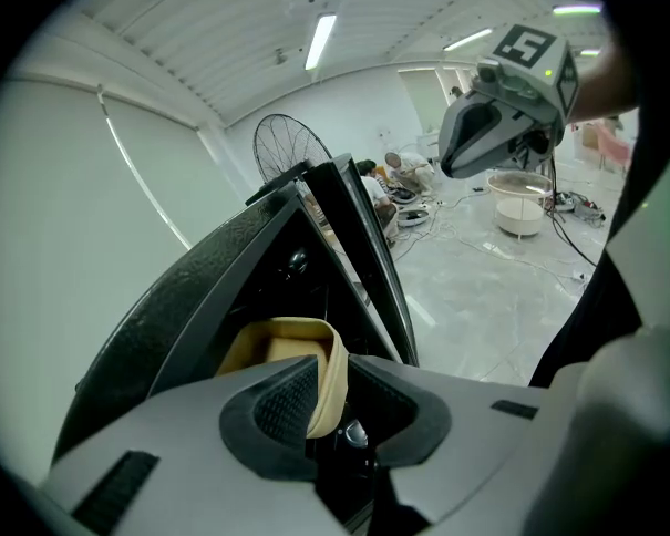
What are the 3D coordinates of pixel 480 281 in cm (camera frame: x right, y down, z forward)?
(105.9, 9.5, 100.6)

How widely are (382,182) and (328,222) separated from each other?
3.270 metres

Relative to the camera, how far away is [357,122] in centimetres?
282.4

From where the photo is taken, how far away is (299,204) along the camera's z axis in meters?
0.218

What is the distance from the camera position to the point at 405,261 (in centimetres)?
152.0

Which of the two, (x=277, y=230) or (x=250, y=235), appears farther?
(x=277, y=230)

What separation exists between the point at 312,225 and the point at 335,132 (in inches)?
147.41

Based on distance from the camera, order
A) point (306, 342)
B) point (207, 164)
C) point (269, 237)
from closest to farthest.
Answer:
point (269, 237), point (306, 342), point (207, 164)

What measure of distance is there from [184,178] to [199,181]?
27.6 centimetres

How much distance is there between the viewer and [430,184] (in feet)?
7.315

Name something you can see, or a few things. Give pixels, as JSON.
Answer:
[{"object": "beige wall", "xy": [124, 172]}]

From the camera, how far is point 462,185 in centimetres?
213.7

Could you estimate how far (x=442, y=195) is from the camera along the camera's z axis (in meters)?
2.154

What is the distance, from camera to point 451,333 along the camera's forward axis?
0.870 m

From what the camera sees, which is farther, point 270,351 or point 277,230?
point 270,351

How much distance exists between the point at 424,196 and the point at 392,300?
8.730ft

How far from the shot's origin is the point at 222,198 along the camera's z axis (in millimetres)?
1680

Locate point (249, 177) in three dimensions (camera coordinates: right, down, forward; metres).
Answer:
(-1.427, -1.536, 2.450)
